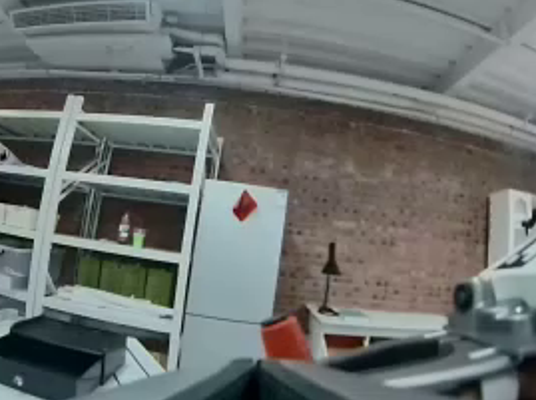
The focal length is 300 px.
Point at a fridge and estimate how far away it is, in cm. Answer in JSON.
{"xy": [234, 249], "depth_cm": 184.9}
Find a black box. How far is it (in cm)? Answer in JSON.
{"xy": [52, 359], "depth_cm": 58.5}
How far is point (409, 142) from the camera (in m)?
2.61
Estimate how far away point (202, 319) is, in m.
1.79
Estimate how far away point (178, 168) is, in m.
2.53
